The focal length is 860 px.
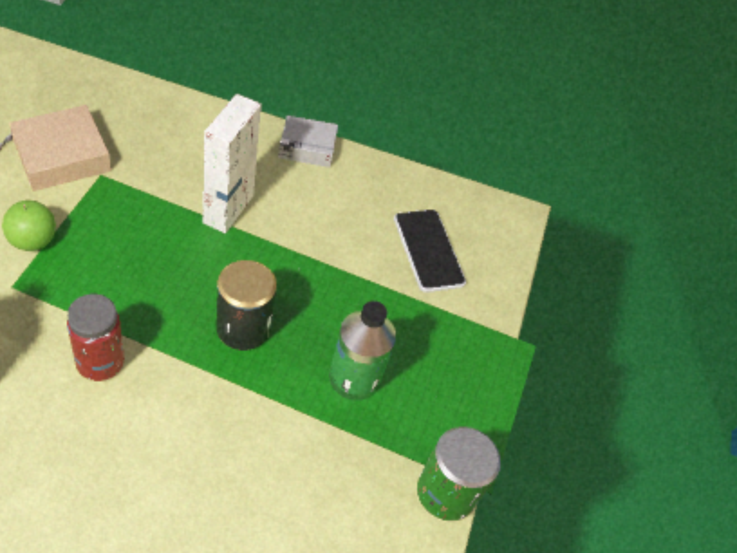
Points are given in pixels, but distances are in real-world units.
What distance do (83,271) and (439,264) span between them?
51.2 cm

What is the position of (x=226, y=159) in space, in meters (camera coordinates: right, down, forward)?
(-0.189, -0.155, 1.129)

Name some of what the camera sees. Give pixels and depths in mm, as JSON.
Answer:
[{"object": "box", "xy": [60, 147], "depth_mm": 1246}, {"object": "can", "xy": [244, 304], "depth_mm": 1051}]

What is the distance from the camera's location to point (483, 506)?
1.751 metres

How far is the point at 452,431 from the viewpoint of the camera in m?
0.994

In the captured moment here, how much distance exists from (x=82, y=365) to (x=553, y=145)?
1.695 m

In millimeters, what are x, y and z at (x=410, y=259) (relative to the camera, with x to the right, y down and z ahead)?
(61, -25, 1270)

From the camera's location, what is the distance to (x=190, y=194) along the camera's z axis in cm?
128.5

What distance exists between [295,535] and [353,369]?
210 mm

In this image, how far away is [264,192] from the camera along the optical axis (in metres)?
1.311

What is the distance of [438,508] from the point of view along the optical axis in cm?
102.3

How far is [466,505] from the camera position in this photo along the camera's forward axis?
1.004m

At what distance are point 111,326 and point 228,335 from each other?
168 millimetres

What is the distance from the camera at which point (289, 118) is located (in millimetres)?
1374

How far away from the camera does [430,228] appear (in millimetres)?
1311
